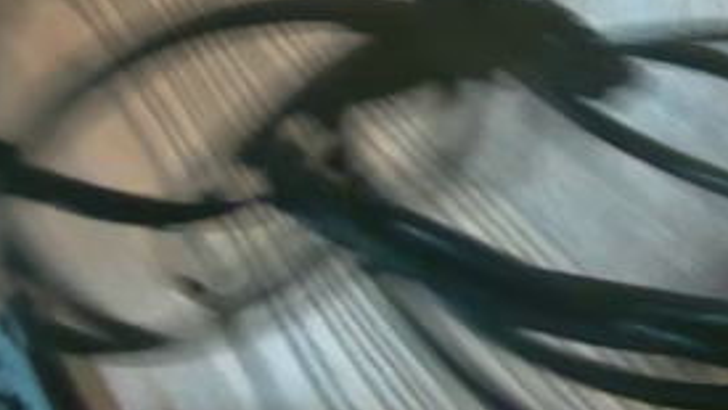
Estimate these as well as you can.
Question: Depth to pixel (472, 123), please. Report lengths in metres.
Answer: 0.345 m

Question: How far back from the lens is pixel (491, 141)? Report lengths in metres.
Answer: 0.338 m

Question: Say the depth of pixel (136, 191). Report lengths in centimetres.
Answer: 47.9 cm

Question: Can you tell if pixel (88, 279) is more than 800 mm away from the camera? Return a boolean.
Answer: false

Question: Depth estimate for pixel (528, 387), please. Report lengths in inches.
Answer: 11.9 in

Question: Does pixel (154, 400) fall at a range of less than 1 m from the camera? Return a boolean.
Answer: true

